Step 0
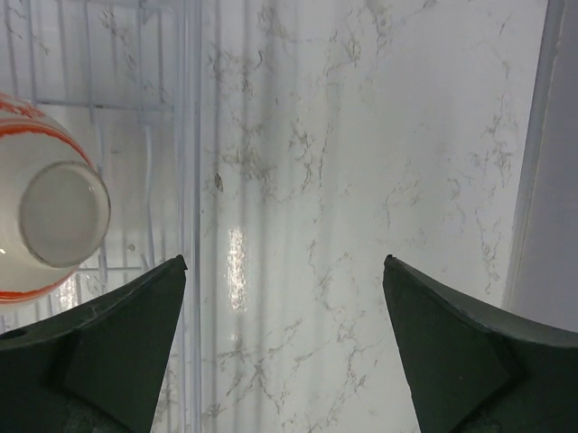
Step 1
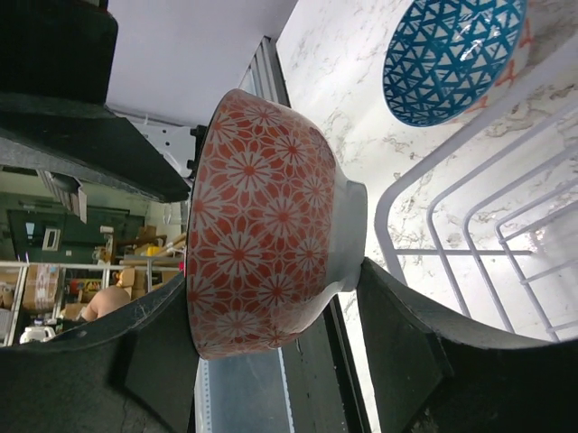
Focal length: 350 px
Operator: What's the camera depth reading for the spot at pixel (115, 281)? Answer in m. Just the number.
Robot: 3.827
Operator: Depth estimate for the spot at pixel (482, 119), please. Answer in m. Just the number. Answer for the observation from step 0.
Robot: 0.306
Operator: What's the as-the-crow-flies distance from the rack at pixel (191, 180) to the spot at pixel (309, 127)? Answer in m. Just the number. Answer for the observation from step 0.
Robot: 0.098
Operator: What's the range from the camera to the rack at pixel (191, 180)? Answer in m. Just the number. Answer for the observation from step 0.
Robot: 0.262
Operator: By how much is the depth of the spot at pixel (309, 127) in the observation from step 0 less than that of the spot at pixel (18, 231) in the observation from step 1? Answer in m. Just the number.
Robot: 4.161
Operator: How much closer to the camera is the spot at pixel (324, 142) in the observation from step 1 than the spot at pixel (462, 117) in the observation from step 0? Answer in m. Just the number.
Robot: 0.165
